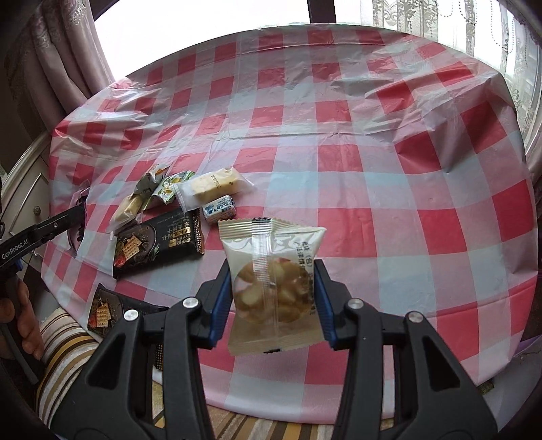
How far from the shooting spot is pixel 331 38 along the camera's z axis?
324mm

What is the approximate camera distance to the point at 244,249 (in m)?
0.108

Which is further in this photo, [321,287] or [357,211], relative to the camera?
[357,211]

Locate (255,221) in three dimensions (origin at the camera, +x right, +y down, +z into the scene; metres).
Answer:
(-0.011, 0.006, 0.119)

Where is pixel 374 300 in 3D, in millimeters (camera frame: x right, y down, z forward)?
(82, 73, 145)

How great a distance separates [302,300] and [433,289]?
13.3cm

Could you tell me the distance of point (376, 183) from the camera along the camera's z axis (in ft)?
0.711

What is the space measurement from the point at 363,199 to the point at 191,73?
485 mm

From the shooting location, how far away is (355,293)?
0.500 feet

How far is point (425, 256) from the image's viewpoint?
15.6 centimetres

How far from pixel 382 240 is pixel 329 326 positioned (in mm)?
131

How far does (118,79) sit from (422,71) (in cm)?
77.0

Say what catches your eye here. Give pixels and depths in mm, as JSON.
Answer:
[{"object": "biscuit bag", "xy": [271, 281], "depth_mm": 101}, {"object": "checked tablecloth", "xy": [339, 162], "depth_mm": 246}]

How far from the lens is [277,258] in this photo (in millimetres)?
104

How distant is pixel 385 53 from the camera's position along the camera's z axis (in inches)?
11.18

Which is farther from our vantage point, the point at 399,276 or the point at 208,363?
the point at 399,276

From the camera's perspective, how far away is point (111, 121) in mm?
358

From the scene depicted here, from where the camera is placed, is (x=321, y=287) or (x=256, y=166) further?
(x=256, y=166)
